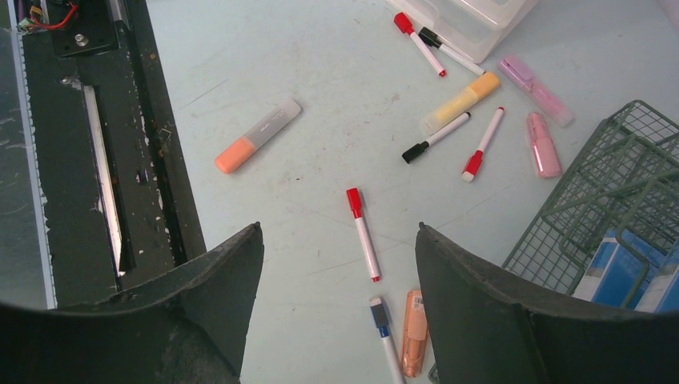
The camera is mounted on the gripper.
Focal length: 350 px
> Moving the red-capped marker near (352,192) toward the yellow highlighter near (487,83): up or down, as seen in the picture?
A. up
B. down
A
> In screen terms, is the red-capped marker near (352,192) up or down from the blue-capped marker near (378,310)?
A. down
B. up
B
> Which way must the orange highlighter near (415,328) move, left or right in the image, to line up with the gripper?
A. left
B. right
A
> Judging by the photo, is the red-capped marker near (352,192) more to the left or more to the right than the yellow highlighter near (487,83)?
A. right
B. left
B
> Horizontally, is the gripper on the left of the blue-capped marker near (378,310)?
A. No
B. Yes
B
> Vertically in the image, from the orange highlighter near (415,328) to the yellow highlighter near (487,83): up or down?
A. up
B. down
A
